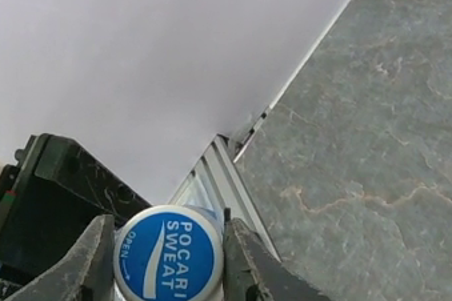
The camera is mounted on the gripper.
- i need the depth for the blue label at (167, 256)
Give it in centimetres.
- Roughly 13.6 cm from the viewpoint.
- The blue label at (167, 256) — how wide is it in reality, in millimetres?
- Maybe 24 mm.
